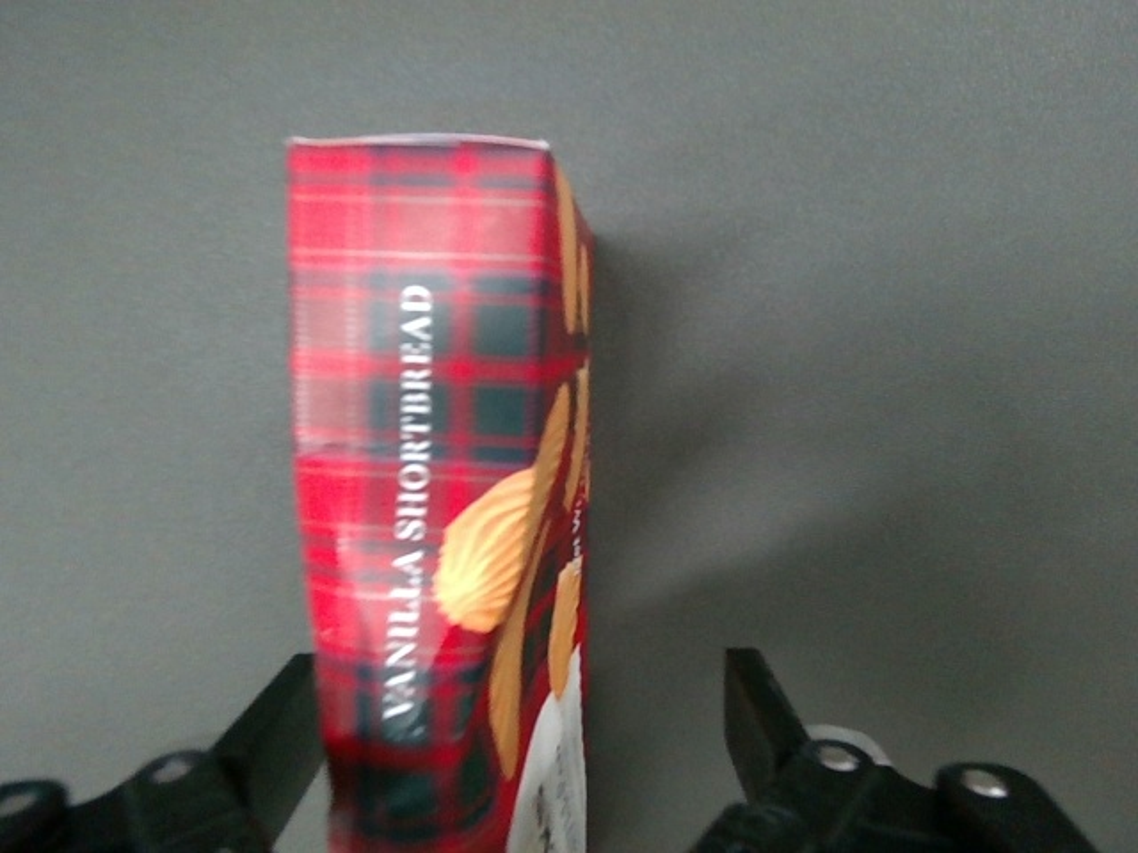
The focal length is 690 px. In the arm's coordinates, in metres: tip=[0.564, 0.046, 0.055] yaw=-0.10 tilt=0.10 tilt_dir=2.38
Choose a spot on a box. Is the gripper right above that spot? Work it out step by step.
Box: pixel (440, 249)
Going straight down, the gripper lands at: (522, 656)
Error right in the image ≈ -0.001 m
Error up in the image ≈ 0.084 m
Image right, in the arm's axes = (cos(yaw), sin(yaw)) = (cos(-0.10), sin(-0.10)) = (0.995, -0.100)
Image up, in the arm's axes = (-sin(yaw), cos(yaw)) = (0.100, 0.995)
Move = error right * image right + error up * image up = -0.001 * (0.995, -0.100) + 0.084 * (0.100, 0.995) = (0.007, 0.084) m
New position = tip + move = (0.564, 0.046) + (0.007, 0.084) = (0.571, 0.130) m
Length of the move = sqrt(0.007^2 + 0.084^2) = 0.084 m
Lined up (within 0.02 m)? 0.084 >= 0.02, so no
